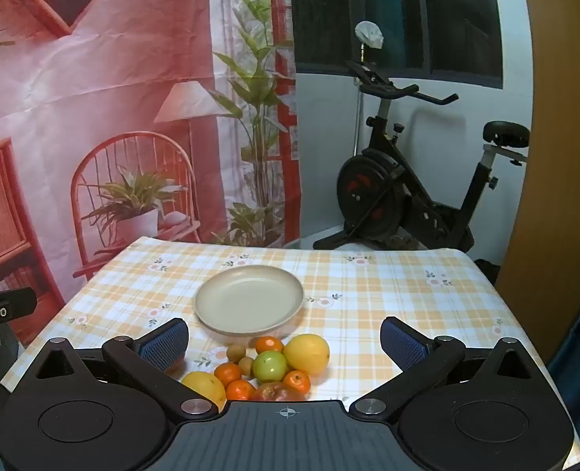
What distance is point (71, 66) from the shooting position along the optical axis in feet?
1.71

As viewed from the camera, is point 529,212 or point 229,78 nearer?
point 529,212

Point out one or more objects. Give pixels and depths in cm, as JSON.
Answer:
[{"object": "green apple", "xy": [271, 367], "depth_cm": 35.7}, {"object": "round cream plate", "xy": [249, 300], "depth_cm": 53.4}, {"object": "worktop", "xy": [397, 290], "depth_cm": 54.5}, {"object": "big yellow fruit", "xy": [307, 354], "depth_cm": 36.3}]

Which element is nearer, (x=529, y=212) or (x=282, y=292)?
(x=282, y=292)

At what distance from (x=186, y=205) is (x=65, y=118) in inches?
19.54

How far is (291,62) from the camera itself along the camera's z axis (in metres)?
1.06

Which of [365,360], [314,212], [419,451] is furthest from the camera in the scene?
[314,212]

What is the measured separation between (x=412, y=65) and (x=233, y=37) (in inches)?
47.29

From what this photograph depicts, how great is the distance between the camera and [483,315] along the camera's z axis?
45.3cm

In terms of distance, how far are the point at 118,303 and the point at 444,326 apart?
63.0cm

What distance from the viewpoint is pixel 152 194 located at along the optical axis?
32.82 inches

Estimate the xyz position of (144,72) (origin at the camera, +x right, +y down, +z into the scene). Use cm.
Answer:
(-41.3, -47.7, 68.3)

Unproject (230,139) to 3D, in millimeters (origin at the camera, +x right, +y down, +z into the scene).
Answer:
(-208, -339, 986)

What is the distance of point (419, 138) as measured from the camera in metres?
1.49

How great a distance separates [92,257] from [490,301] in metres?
1.02

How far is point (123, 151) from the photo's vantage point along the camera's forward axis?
0.72 meters

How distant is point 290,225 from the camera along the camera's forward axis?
1.34m

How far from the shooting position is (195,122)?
86.9 centimetres
